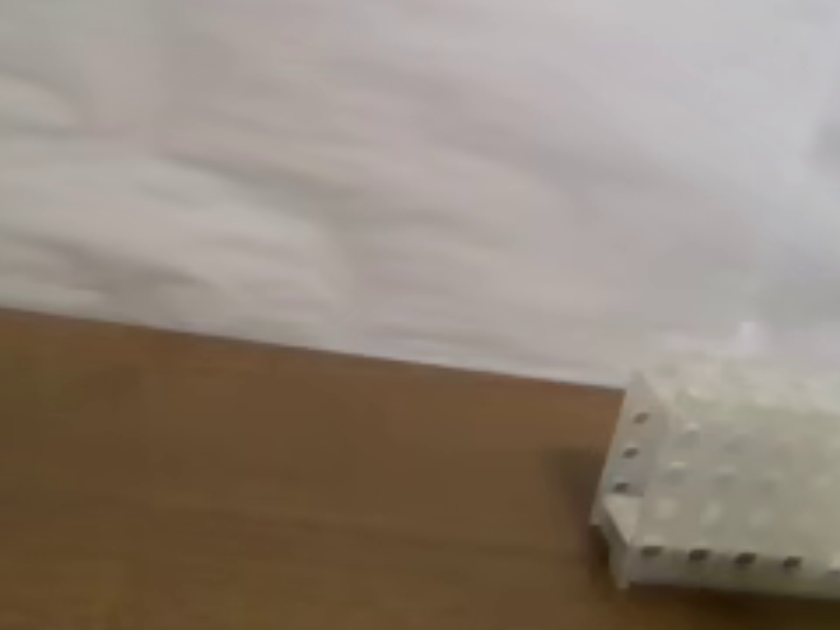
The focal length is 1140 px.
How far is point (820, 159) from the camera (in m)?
0.628
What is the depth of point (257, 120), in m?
0.623
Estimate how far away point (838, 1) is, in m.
0.593
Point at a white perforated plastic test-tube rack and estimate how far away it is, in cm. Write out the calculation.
Location: (803, 484)
Opposite edges: (819, 597), (831, 380)
Size in pixels = √((831 - 819)² + (597 - 380)²) = 217 px
True size ≈ 9.9 cm
Distance from the camera = focal length · true size / size in pixels = 1140 · 9.9 / 217 = 52.0 cm
